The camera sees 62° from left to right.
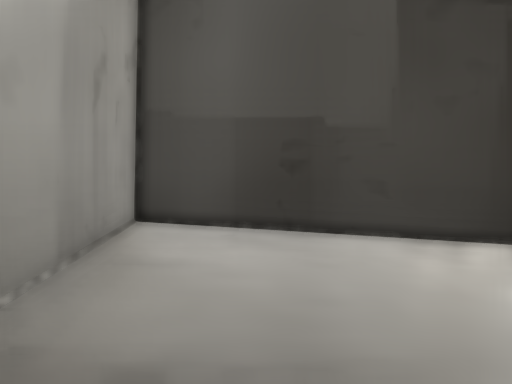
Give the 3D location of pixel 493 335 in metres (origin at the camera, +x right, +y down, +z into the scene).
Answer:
(0.055, 0.034, 0.100)

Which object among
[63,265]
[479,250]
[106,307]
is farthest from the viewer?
[479,250]

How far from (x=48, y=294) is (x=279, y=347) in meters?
0.062

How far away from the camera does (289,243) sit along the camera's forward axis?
0.577 feet

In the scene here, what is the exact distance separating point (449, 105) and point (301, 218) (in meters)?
0.083

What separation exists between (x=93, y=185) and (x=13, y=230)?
4.8 cm

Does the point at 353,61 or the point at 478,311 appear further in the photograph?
the point at 353,61

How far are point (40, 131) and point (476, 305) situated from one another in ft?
0.421

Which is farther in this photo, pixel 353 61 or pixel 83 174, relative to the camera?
pixel 353 61

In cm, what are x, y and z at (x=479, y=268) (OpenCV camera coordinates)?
(8.1, 2.8, 15.5)

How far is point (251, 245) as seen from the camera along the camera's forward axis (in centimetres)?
16.9

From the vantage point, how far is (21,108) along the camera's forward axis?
0.106 meters

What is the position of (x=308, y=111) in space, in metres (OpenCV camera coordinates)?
(0.024, -0.036, 0.193)

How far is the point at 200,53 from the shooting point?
0.191 meters

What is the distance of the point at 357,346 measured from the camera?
0.091 metres

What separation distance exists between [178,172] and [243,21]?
74mm

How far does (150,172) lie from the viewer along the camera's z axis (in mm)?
199

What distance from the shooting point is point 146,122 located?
0.644ft

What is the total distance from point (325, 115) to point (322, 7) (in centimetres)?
4.7

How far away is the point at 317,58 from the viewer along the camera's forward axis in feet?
0.623

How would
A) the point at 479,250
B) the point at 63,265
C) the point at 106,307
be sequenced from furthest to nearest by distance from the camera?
the point at 479,250
the point at 63,265
the point at 106,307

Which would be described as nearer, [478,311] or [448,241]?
[478,311]

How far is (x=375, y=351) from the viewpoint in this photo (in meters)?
0.089
